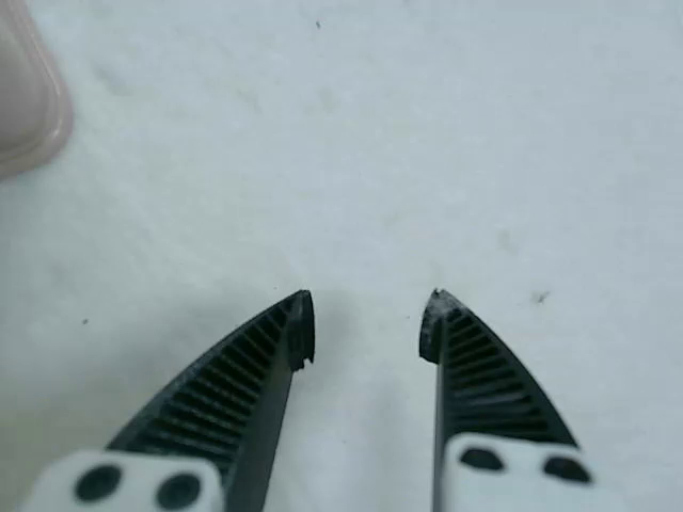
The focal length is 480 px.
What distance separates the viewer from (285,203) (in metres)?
0.178

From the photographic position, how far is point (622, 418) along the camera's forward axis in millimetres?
195

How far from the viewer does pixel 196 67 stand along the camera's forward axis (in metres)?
0.179

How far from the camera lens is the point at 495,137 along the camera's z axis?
204 millimetres

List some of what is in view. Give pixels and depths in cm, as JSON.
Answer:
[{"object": "basket", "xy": [27, 107], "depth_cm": 15.1}]

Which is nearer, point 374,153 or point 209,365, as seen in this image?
point 209,365

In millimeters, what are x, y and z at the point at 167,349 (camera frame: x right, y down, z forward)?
(-61, 31, 160)

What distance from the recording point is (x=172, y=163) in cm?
17.1

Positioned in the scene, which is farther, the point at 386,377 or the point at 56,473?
the point at 386,377

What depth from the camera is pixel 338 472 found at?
16.7cm

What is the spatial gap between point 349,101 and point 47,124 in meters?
0.105

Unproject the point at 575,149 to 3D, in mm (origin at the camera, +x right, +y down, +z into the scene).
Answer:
(98, -47, 212)

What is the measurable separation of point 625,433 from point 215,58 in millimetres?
218

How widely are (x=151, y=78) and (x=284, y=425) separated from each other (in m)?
0.132

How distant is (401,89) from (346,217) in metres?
0.060

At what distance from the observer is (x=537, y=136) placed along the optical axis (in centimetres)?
20.9

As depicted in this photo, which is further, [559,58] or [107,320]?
[559,58]

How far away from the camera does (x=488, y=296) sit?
191mm
